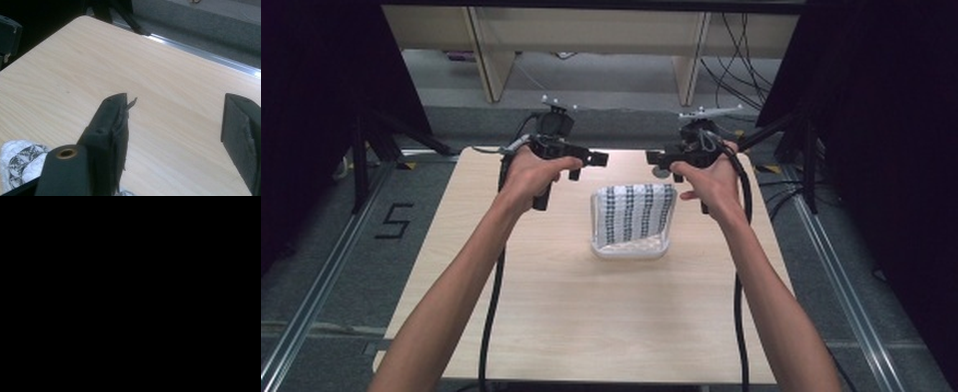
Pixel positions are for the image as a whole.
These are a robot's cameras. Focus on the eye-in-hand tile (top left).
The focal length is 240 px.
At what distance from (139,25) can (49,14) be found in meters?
0.526

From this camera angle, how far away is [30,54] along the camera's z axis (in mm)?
570

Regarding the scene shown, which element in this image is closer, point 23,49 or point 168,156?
point 168,156

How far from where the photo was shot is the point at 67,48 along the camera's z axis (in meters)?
0.555

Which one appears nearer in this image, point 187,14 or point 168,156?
point 168,156

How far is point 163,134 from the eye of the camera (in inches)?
14.47

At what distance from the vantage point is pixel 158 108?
400 millimetres

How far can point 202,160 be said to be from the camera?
327 millimetres

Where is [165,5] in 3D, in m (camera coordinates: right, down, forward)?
(0.260, -0.685, 1.723)

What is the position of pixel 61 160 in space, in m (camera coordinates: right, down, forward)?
(-0.019, 0.017, 0.067)

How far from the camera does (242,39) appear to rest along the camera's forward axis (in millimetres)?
1339

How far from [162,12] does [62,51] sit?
128.6 cm

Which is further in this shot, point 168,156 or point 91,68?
point 91,68

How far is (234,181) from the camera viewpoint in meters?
0.300

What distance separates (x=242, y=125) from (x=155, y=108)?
0.321 meters

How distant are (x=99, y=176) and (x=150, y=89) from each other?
361mm

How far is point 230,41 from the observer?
135.8 centimetres

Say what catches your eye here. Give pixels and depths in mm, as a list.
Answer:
- cloth [25,161]: 155 mm
